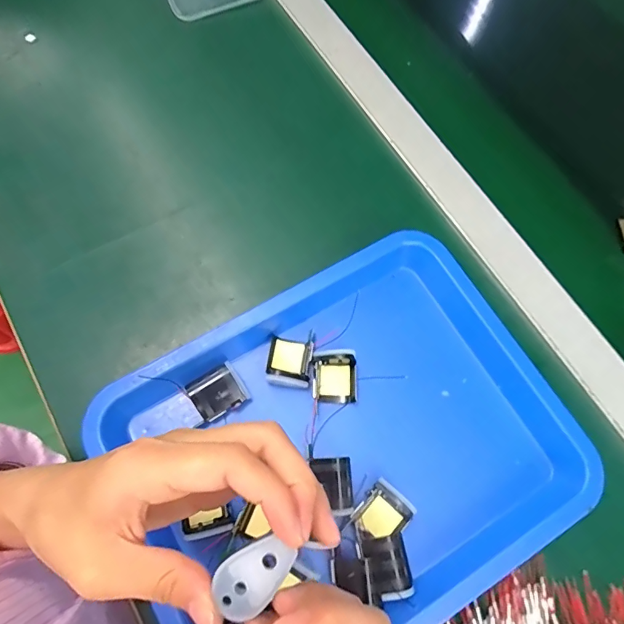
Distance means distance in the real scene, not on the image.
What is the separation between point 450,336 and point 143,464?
29.8 cm

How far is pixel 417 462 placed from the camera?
37.7 cm

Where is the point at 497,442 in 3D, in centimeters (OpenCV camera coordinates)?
(15.4, 10.8, 37.7)

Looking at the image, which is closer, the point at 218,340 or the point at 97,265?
the point at 218,340

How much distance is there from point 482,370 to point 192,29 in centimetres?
49.7

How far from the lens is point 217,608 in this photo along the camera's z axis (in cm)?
17.1

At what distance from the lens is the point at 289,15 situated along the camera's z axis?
519 mm

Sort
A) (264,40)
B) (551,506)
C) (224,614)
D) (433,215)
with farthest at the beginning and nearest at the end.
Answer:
1. (264,40)
2. (433,215)
3. (551,506)
4. (224,614)

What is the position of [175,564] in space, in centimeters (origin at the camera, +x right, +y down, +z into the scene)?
(-5.4, 9.9, 17.9)

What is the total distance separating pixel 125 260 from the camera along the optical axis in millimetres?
420

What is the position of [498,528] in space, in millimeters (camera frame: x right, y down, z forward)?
(144, 167, 351)

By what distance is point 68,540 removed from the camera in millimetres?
180

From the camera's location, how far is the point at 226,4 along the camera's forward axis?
20.88 inches

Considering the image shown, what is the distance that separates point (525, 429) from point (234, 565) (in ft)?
0.96

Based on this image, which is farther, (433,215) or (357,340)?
(433,215)

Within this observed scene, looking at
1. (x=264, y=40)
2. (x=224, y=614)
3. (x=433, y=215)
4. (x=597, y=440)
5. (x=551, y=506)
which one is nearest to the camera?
(x=224, y=614)

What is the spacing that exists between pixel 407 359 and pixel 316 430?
99mm

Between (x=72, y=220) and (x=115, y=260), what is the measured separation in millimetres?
60

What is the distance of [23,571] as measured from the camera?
25.0 centimetres

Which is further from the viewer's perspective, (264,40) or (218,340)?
(264,40)

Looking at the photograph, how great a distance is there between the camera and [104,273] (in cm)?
42.0

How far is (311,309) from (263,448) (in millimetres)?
214

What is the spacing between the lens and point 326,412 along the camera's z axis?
37.8 cm
